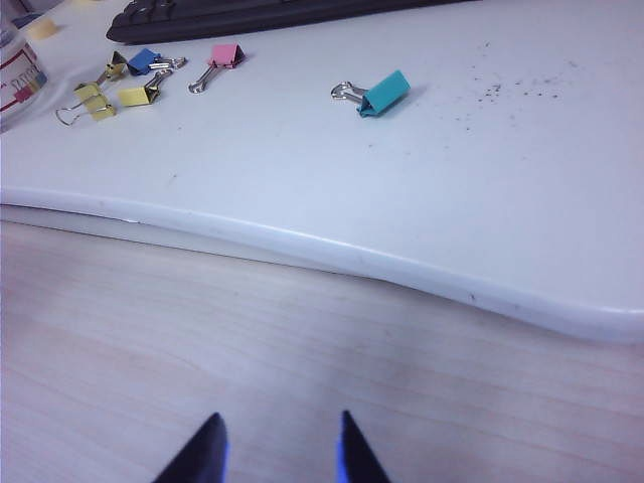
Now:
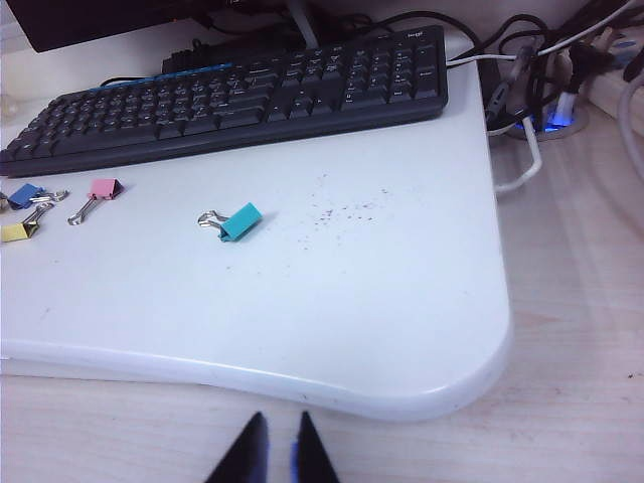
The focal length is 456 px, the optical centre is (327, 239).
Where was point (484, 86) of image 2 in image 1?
out of view
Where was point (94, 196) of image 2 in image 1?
[214, 64]
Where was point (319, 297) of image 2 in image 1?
[490, 185]
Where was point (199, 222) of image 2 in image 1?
[333, 95]
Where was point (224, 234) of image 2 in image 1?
[366, 107]
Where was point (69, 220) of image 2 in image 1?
[190, 88]
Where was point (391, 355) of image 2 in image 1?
[599, 262]
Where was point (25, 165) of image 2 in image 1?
[142, 30]
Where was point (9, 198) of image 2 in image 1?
[128, 62]
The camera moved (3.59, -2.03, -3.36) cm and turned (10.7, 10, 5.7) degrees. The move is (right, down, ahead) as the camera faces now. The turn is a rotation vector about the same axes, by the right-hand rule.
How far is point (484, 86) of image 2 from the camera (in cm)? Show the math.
Same point in image 1: out of view, so can't triangulate
Depth by eye ≈ 40.7 cm
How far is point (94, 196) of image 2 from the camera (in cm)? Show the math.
Same point in image 1: (214, 64)
Lens distortion: small
Corrected for the turn = (214, 64) rotated by (-10.7, -10, -5.7) degrees = (120, 164)
Parallax in y = 164 - 196 = -32 px
Pixels from centre = 164 - 239 = -75 px
Depth = (focal length × move down - pixels from centre × move ahead) / parallax = (456 × (-2.03) - (-75) × (-3.36)) / (-32) = (-925.68 - 252) / (-32) = -1177.68 / (-32) = 36.8 cm
